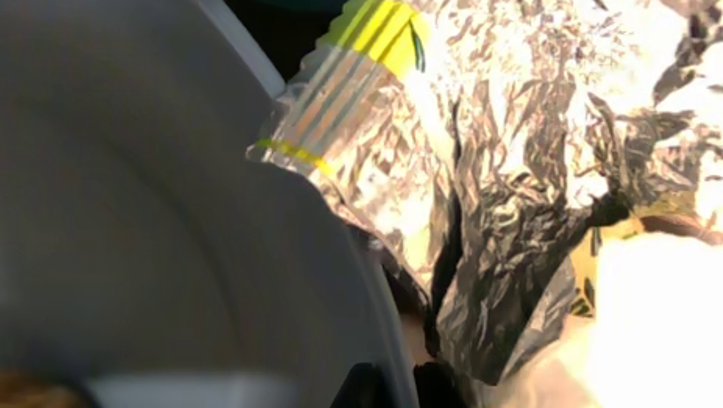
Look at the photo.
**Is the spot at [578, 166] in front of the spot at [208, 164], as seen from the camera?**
yes

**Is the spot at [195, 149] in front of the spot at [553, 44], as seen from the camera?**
no

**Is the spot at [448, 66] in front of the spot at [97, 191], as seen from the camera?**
yes

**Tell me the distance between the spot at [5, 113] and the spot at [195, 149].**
approx. 0.045 meters

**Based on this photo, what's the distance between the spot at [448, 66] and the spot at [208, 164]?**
approx. 0.057 meters

